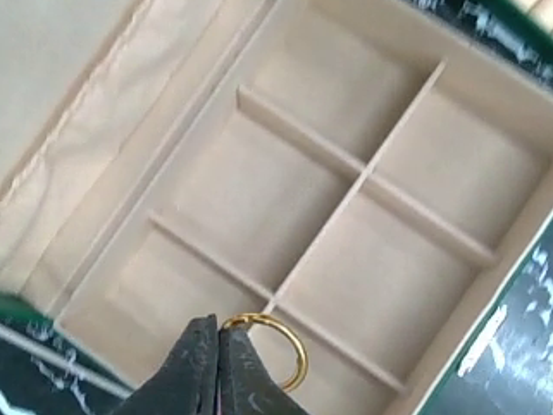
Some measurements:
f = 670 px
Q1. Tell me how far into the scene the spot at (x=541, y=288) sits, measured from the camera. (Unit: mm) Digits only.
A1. 373

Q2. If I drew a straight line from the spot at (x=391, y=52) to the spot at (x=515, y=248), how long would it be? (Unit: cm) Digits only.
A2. 12.6

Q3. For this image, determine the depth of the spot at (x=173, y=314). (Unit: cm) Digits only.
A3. 36.8

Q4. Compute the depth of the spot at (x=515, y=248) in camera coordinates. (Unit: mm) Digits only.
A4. 332

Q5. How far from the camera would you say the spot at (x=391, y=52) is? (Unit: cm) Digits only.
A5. 37.8

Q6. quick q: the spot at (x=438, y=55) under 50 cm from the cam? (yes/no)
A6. Yes

